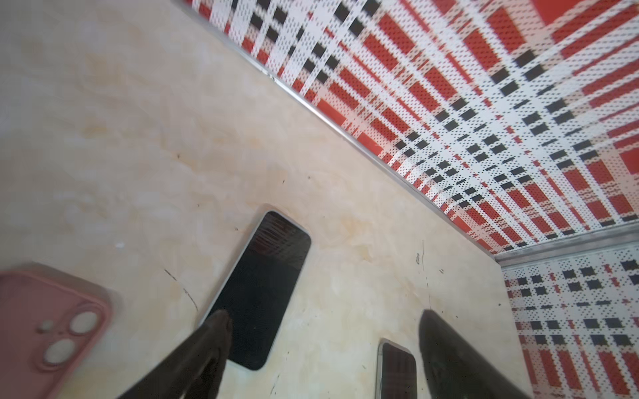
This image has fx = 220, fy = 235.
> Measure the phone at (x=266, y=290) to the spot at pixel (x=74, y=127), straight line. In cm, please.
23.4 cm
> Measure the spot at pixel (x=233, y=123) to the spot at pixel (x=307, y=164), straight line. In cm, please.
12.1 cm
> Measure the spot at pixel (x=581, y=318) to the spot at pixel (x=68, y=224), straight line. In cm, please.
91.2 cm
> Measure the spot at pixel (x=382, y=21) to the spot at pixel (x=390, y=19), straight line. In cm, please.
1.3 cm
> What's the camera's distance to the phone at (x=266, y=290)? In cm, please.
24.2 cm
